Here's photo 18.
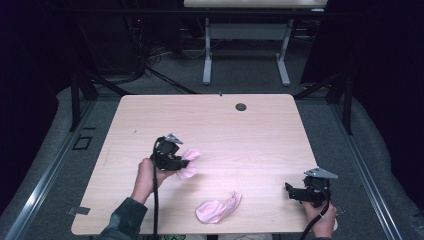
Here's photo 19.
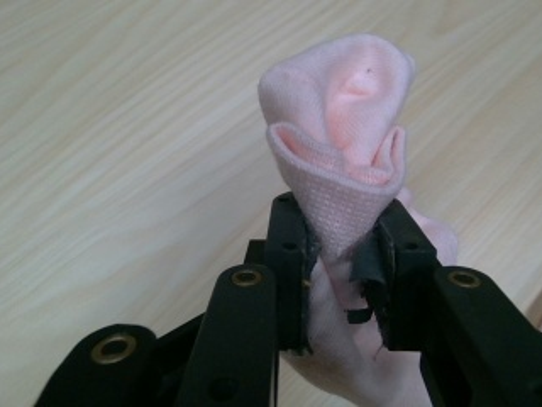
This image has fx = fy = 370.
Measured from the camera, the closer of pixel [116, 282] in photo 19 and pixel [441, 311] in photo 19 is pixel [441, 311] in photo 19.
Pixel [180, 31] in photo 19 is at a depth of 21.8 cm.
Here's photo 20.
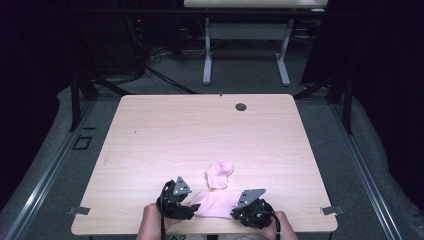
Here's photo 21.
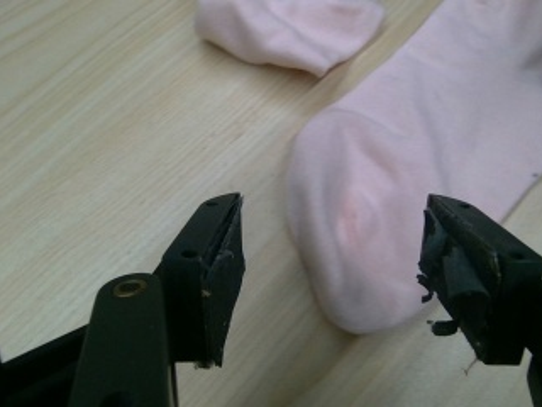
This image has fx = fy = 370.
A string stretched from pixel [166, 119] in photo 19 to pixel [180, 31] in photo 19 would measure 5.8 cm.
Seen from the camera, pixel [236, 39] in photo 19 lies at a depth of 21.8 cm.
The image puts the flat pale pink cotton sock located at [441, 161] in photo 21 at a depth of 14.4 cm.
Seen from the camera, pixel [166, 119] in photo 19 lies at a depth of 20.1 cm.
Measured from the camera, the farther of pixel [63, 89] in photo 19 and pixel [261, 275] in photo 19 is pixel [63, 89] in photo 19.
